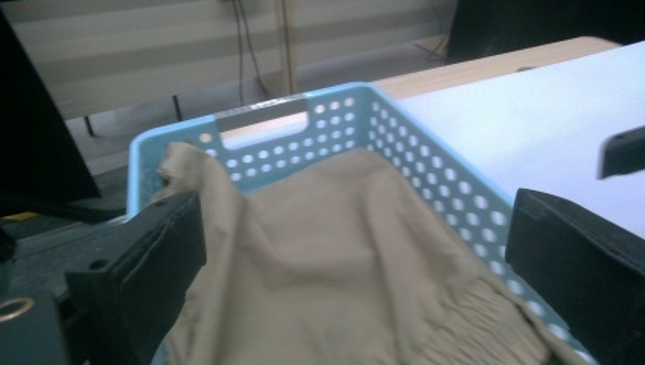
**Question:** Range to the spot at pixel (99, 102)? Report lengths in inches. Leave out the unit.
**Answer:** 49

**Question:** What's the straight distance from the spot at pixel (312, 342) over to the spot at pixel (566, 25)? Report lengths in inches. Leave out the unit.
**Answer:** 64

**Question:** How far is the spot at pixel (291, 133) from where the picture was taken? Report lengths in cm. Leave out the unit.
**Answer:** 30

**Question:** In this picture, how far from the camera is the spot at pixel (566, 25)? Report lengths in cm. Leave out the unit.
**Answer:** 128

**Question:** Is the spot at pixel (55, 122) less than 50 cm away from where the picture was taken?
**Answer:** no

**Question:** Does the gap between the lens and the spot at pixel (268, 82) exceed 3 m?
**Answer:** no

